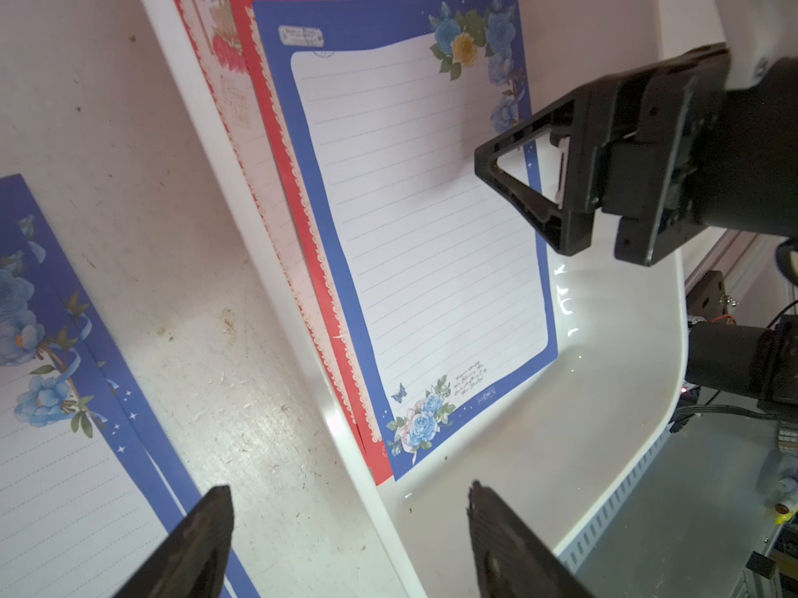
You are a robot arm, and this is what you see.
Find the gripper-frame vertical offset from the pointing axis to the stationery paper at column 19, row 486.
4.1 cm down
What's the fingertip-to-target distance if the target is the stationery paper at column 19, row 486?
14.9 cm
